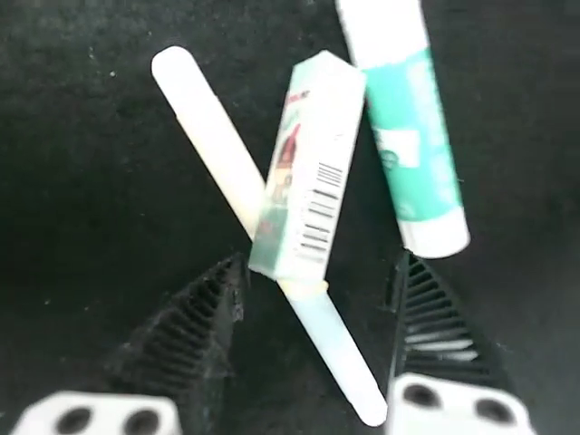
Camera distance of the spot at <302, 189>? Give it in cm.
Roughly 10.5 cm.
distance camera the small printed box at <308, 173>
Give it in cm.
10.4 cm.
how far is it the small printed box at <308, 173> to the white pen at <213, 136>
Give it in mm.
Approximately 30 mm.
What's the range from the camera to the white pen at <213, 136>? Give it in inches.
About 4.5 in.
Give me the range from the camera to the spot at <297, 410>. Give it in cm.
About 14.4 cm from the camera.
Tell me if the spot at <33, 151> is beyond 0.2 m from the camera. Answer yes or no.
no
